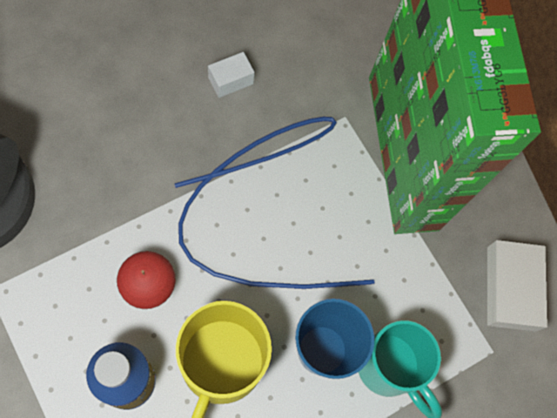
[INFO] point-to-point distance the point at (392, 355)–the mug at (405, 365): 1.7 cm.
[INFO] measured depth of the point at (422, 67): 68.8 cm.
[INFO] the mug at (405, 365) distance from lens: 78.2 cm.
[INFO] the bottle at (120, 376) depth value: 63.5 cm.
